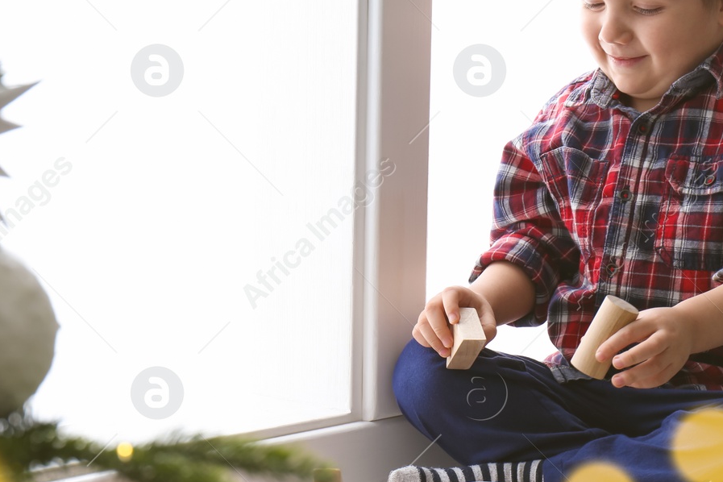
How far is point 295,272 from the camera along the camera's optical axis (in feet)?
3.65

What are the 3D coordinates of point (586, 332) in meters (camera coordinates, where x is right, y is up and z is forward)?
(0.24, -0.10, 1.08)

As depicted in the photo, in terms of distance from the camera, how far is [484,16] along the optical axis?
4.11ft

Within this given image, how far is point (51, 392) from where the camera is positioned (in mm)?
871

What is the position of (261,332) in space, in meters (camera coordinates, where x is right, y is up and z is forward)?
(-0.11, -0.10, 1.09)

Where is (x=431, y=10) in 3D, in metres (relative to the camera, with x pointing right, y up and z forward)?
(0.08, 0.26, 1.16)

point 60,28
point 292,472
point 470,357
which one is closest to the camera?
point 292,472

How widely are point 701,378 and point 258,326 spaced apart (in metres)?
0.48

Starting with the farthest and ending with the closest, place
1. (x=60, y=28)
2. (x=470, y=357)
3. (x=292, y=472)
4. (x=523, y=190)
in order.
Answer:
(x=523, y=190)
(x=470, y=357)
(x=60, y=28)
(x=292, y=472)

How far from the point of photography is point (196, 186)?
100cm

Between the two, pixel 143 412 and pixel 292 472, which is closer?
pixel 292 472

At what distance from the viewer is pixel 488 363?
1.07 m

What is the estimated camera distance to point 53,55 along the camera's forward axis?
2.83ft

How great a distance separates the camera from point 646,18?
3.62 feet

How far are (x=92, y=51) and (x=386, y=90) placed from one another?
35 centimetres

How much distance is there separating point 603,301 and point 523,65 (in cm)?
38

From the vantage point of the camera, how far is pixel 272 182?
1076mm

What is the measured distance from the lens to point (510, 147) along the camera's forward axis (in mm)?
1236

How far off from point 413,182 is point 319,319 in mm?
190

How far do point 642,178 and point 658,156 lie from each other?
1.1 inches

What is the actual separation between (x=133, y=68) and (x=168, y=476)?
0.62m

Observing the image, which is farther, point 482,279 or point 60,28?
point 482,279

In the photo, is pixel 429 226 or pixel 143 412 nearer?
pixel 143 412
